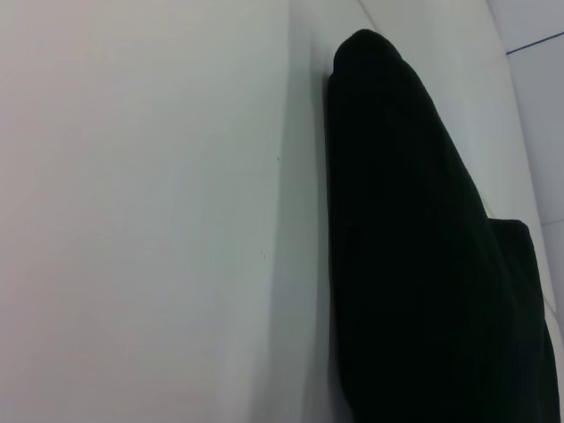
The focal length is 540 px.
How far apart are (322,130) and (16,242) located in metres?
0.17

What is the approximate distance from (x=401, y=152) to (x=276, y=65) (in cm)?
6.6

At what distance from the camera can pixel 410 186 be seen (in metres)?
0.23

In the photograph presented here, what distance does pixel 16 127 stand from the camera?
124 millimetres

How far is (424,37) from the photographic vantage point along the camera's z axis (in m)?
0.51

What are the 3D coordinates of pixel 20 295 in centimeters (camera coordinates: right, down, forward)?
(-5.5, 1.8, 11.4)

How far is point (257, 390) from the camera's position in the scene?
17.3 cm

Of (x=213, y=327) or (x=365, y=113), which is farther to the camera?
(x=365, y=113)

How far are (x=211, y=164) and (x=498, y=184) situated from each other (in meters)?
0.58

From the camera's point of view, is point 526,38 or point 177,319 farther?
point 526,38

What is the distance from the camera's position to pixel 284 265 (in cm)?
20.6

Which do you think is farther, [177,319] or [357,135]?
[357,135]

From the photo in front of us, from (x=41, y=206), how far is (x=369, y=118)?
15.8 centimetres

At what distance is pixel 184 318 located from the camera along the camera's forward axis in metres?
0.15

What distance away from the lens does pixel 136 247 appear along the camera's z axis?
145mm

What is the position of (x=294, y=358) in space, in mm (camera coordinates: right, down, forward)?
(5, 53, 196)

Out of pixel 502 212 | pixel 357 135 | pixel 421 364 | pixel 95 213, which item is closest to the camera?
pixel 95 213

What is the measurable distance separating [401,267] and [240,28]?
11.5 centimetres

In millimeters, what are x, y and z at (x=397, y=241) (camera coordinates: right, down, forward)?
(46, 12, 218)

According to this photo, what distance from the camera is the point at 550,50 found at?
110.2 centimetres

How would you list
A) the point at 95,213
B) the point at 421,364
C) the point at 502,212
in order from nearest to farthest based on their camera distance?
the point at 95,213 → the point at 421,364 → the point at 502,212

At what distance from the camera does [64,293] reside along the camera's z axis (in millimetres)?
123

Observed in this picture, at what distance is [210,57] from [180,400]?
0.388ft
